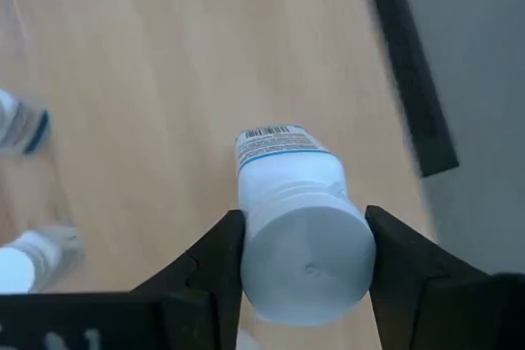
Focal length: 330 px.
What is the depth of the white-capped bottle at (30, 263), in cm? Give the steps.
Actual size ≈ 4.0 cm
Edges: (16, 240), (44, 286)
Size in the image = √((44 - 16)² + (286 - 240)²) = 54 px
Depth = focal length × actual size / size in the image = 330 × 4.0 / 54 = 24.4 cm
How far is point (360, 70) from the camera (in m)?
0.193
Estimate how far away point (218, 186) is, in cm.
18.4
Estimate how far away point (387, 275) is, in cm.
6.9
